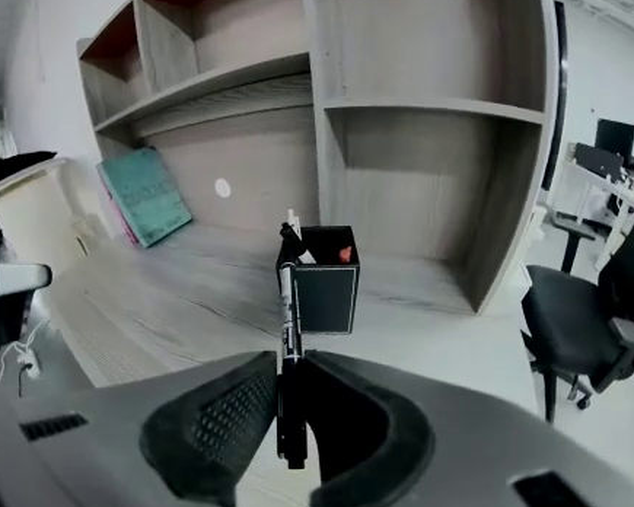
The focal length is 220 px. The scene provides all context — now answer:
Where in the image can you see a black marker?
[286,329]

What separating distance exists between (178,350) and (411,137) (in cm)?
47.0

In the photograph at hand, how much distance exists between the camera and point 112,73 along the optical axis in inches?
13.55

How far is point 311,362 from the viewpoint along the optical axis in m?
0.101

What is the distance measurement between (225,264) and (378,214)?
31.4 cm

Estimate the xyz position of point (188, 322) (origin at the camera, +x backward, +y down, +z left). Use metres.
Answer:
(-0.297, 0.109, 0.194)

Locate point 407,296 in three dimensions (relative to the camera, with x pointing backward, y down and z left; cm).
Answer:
(-33.9, 6.8, -14.3)

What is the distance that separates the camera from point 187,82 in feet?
0.795

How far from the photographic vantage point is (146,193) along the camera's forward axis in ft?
1.540

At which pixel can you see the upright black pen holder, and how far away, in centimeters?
(321, 290), 24.0 centimeters

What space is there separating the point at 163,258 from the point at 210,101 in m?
0.365

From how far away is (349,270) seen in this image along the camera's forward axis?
0.729 feet

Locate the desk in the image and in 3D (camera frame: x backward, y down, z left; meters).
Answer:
[182,290], at (-0.354, 0.070, 0.242)

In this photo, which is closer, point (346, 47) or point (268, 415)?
point (268, 415)

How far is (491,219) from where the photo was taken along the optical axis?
293mm

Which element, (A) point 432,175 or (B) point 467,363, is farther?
(A) point 432,175

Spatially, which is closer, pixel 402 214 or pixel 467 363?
pixel 467 363

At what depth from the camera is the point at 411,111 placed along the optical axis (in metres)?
0.293

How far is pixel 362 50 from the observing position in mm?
260

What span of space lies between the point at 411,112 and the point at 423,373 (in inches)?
14.19
